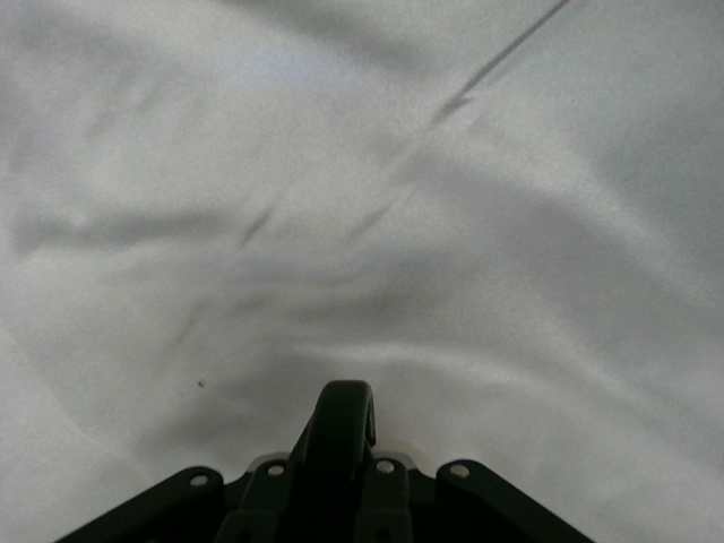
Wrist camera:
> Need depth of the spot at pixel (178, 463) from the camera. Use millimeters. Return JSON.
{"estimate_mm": 227}
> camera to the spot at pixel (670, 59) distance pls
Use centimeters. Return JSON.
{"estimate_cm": 15.7}
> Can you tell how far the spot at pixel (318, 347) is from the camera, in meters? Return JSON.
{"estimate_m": 0.201}
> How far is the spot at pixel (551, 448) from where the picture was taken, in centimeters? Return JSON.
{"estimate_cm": 20.1}
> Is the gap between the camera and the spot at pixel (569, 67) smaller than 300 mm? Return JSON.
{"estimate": true}
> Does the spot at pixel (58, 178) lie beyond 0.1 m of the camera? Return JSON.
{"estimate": true}
